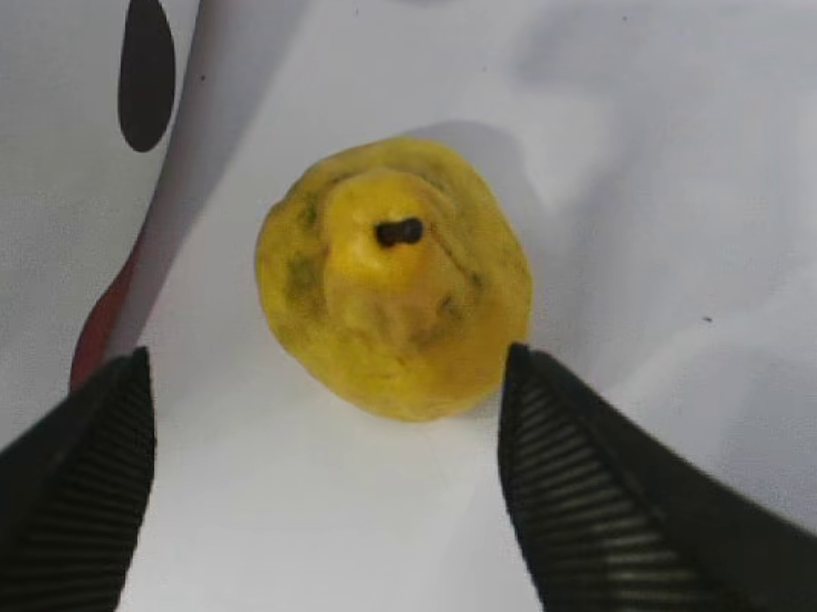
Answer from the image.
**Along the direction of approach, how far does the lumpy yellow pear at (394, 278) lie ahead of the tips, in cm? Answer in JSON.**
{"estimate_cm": 2.8}

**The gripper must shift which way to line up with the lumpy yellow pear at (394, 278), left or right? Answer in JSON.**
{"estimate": "right"}

